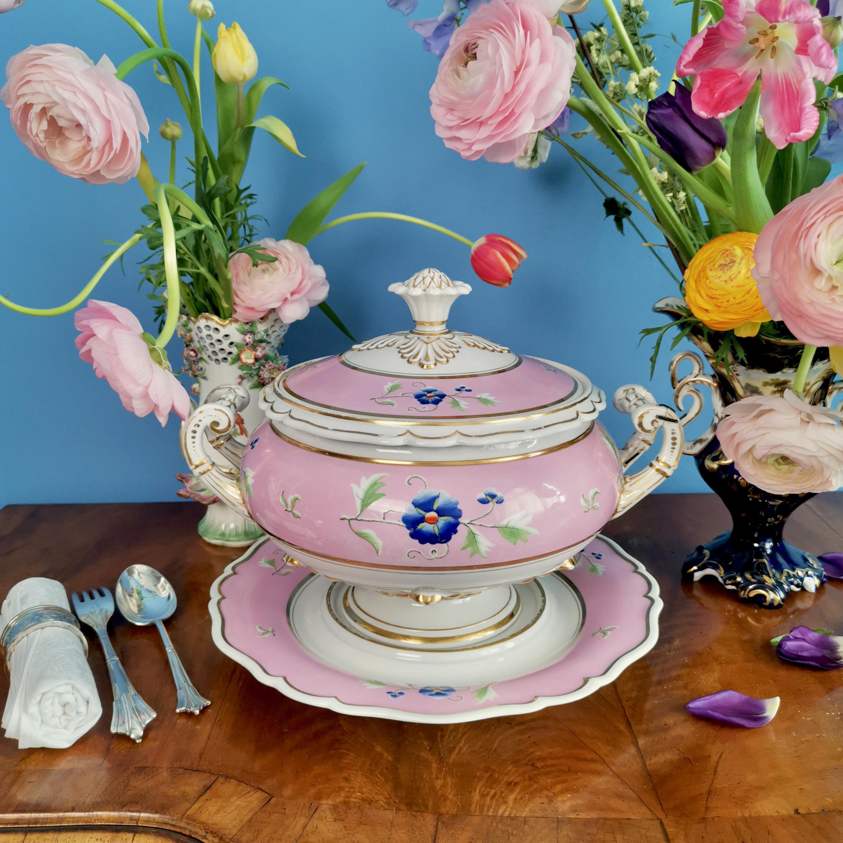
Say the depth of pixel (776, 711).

~762 millimeters

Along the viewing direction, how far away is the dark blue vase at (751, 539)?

~914 millimeters

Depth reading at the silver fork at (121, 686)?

~776 millimeters

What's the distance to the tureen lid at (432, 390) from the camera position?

~772 millimeters

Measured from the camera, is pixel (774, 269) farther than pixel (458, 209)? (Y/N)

N

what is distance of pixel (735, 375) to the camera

~854 millimeters

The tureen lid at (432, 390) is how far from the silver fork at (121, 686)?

~302 millimeters

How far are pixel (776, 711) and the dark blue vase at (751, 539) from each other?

~185 millimeters

